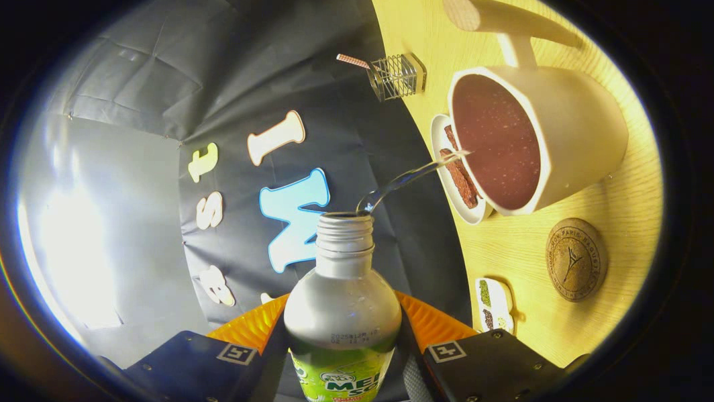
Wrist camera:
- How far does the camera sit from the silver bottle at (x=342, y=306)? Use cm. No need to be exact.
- roughly 9 cm
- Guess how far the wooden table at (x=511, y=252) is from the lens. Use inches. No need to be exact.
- roughly 9 in
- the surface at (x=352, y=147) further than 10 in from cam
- yes
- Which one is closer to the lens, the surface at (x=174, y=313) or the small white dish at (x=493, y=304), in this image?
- the small white dish at (x=493, y=304)
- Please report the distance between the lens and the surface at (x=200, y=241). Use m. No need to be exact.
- roughly 0.89 m
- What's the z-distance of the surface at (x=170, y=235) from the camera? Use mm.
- roughly 953 mm
